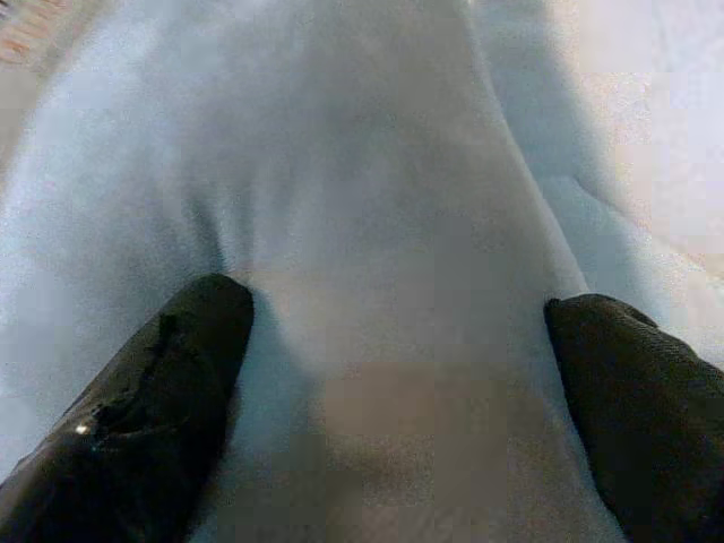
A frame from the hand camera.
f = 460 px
Query: how far apart the spot at pixel <205, 508> and the spot at pixel <717, 249>
[cm]
Result: ~14.8 cm.
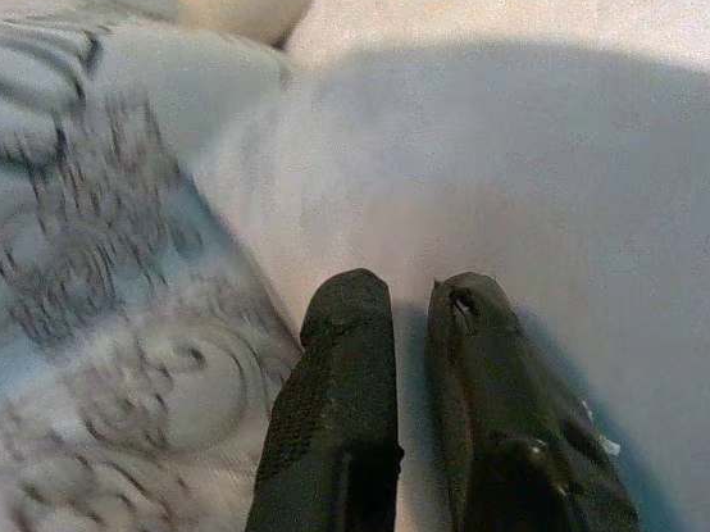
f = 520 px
Query: how far apart the spot at pixel <417, 255> and the spot at pixel <163, 409>
[cm]
Result: ~8.8 cm.
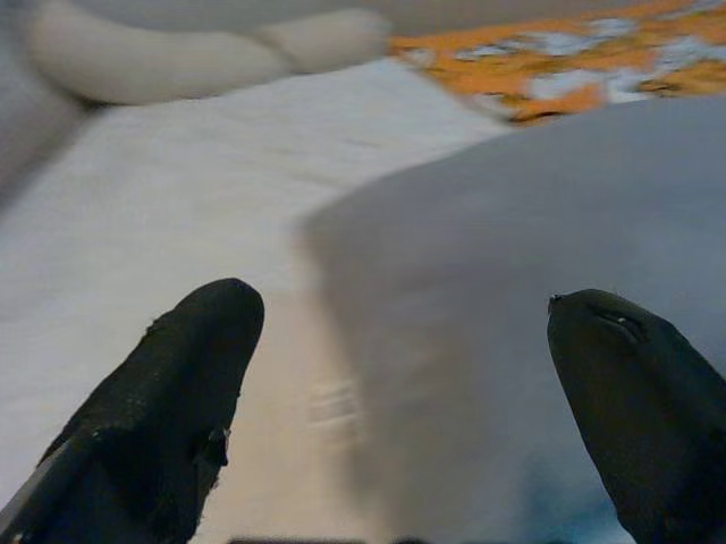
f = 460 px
Query: how far apart the spot at pixel <701, 491> and the spot at pixel <651, 331>
[cm]
Result: ~2.3 cm.
